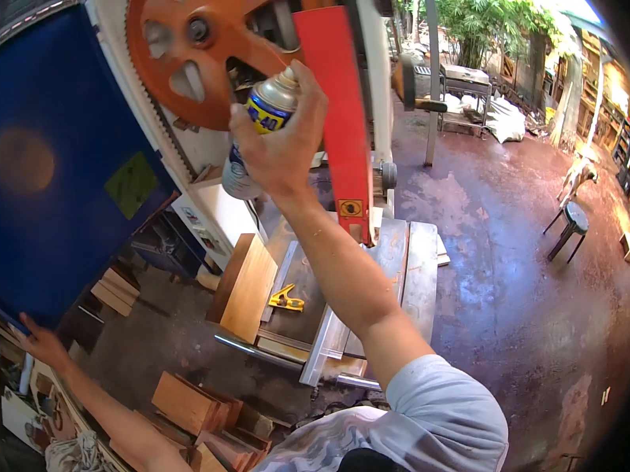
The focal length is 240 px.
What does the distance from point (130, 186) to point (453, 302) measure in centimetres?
178.3

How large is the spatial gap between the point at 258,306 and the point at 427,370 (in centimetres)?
52.5

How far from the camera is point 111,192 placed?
349 millimetres

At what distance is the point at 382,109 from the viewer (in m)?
0.273

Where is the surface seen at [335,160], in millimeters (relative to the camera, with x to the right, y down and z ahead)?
(32, -113, 352)

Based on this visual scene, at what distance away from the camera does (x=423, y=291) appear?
2.125 feet

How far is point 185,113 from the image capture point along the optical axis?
37.4 cm

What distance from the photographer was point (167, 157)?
1.509 ft

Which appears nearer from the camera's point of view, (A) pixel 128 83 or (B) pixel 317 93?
(B) pixel 317 93

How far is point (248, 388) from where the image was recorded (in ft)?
4.217

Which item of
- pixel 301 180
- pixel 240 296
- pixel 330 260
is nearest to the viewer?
pixel 301 180

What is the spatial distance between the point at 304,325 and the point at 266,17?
2.424ft

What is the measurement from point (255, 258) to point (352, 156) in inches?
16.64

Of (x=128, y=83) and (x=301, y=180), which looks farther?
(x=128, y=83)

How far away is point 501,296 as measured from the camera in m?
1.382

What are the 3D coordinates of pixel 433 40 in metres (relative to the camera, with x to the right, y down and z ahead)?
(1.064, -1.624, 1.357)

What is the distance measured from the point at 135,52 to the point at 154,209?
1.219 feet

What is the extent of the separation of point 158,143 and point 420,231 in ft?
2.689

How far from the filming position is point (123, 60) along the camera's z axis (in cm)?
26.0

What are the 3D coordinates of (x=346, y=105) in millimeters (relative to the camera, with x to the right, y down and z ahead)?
(44, -168, 280)

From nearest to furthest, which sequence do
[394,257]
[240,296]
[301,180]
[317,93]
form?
[317,93], [301,180], [240,296], [394,257]

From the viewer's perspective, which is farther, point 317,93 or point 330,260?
point 330,260

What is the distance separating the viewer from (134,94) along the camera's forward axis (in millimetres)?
321
